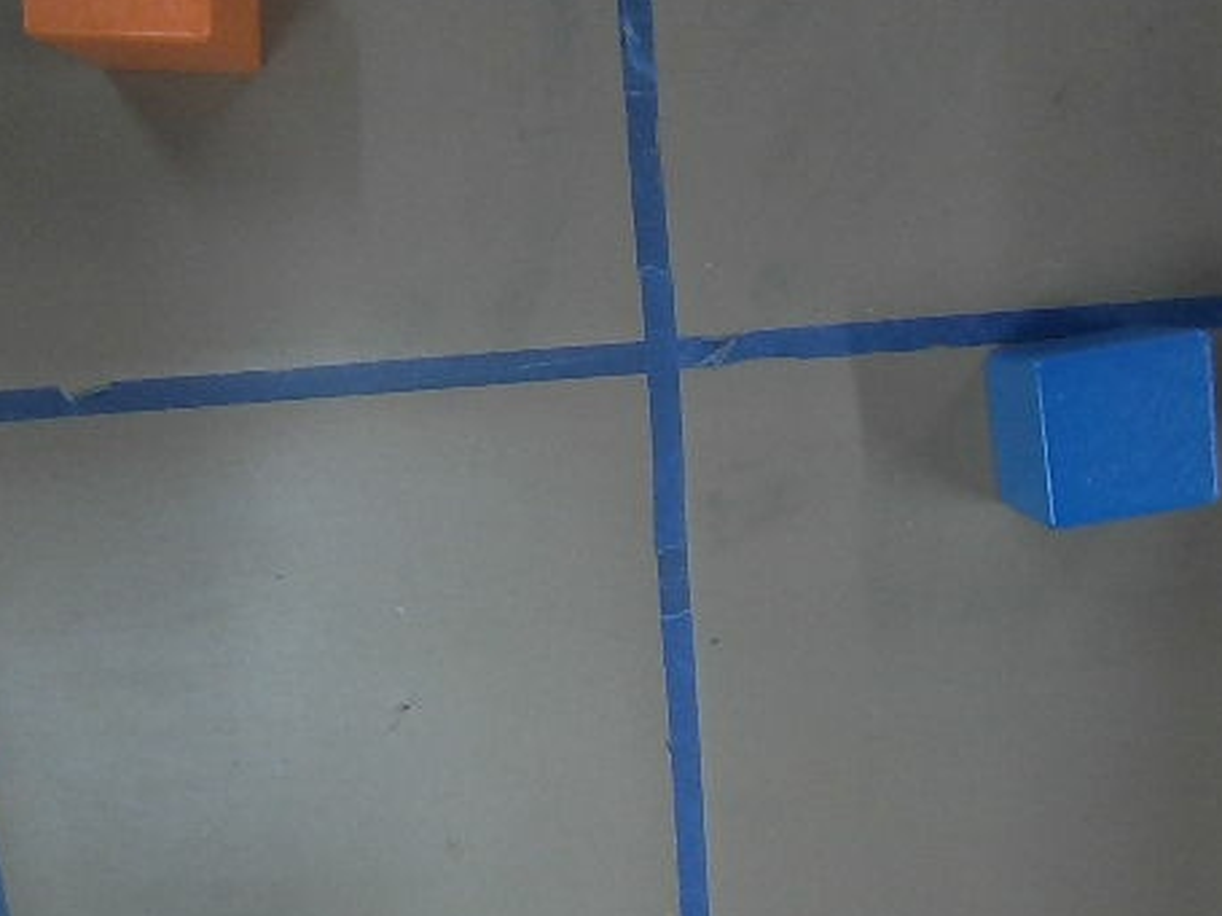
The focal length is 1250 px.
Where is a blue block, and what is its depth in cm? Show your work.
Location: (1102, 420)
Endpoints: (996, 440), (1212, 415)
Apparent span = sqrt((1212 - 996)^2 + (440 - 415)^2) = 217 px
Real span ≈ 6.0 cm
Distance from the camera = focal length * real span / apparent span = 1250 * 6.0 / 217 = 34.6 cm
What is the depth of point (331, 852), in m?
0.431
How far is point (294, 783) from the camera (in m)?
0.424
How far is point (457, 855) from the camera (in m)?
0.431
